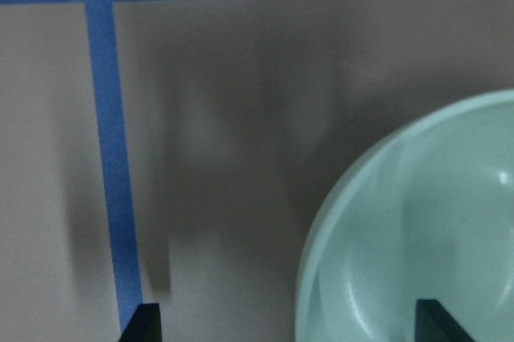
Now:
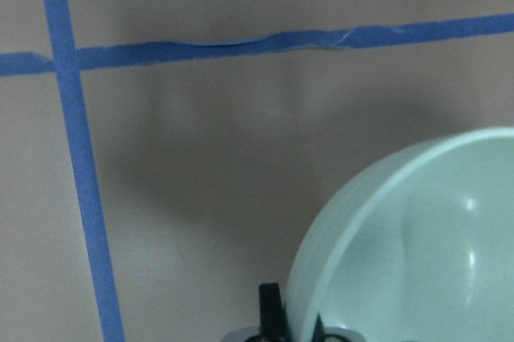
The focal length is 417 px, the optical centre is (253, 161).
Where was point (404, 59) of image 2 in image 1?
[509, 9]
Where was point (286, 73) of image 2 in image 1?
[362, 18]
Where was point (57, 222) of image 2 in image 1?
[74, 187]
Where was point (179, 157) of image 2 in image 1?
[226, 115]
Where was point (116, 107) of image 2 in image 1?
[154, 49]
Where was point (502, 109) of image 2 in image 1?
out of view
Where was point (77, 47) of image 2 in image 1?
out of view
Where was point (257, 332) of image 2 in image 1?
on the gripper
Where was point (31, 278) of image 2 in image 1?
[40, 255]
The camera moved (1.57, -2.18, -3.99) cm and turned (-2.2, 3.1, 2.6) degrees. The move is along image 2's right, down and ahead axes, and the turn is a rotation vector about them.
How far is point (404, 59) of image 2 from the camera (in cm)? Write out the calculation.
In image 1: (509, 9)
Lens distortion: small
Without the rotation = (509, 9) rotated by (2.2, -3.1, -2.6) degrees = (475, -15)
Parallax in y = -15 - 59 = -74 px
Pixels from centre = -15 - 161 = -176 px
Depth = (focal length * move down - pixels from centre * move ahead) / parallax = (417 * (-2.18) - (-176) * (-3.99)) / (-74) = (-909.06 - 702.24) / (-74) = -1611.3 / (-74) = 21.8 cm
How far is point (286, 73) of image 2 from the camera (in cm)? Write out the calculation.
In image 1: (362, 18)
Lens distortion: small
Without the rotation = (362, 18) rotated by (2.2, -3.1, -2.6) degrees = (333, -3)
Parallax in y = -3 - 73 = -76 px
Pixels from centre = -3 - 161 = -164 px
Depth = (focal length * move down - pixels from centre * move ahead) / parallax = (417 * (-2.18) - (-164) * (-3.99)) / (-76) = (-909.06 - 654.36) / (-76) = -1563.42 / (-76) = 20.6 cm
